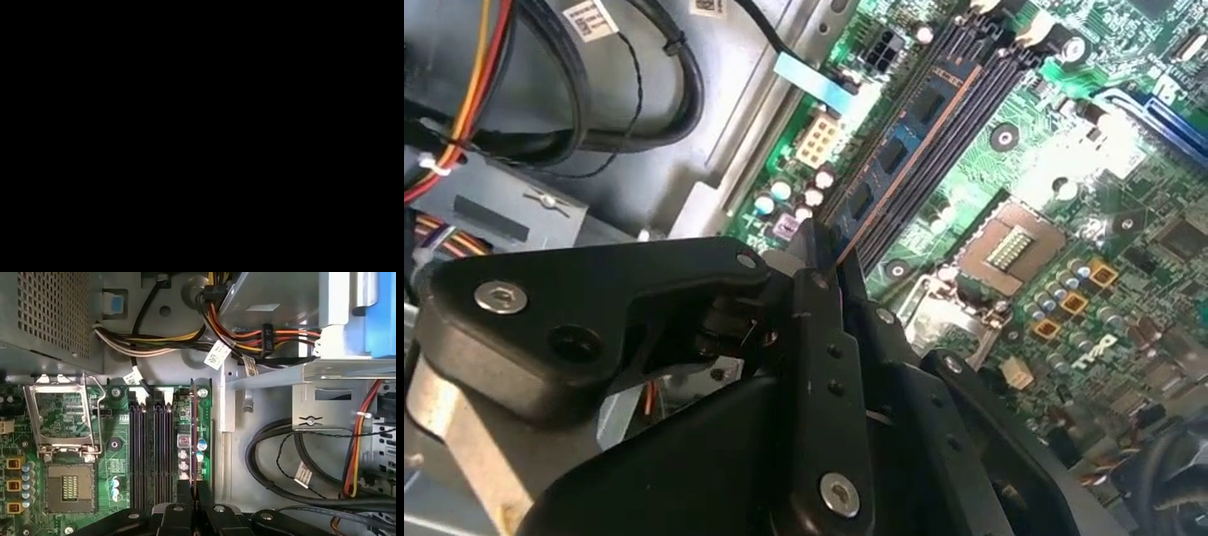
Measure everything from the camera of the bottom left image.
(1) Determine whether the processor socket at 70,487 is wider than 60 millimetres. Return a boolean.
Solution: False
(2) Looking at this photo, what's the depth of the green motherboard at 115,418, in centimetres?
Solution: 22.8 centimetres.
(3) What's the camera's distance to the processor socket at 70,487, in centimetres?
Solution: Close to 22.8 centimetres.
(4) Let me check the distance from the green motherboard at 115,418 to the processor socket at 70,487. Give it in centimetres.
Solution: Roughly 6.9 centimetres.
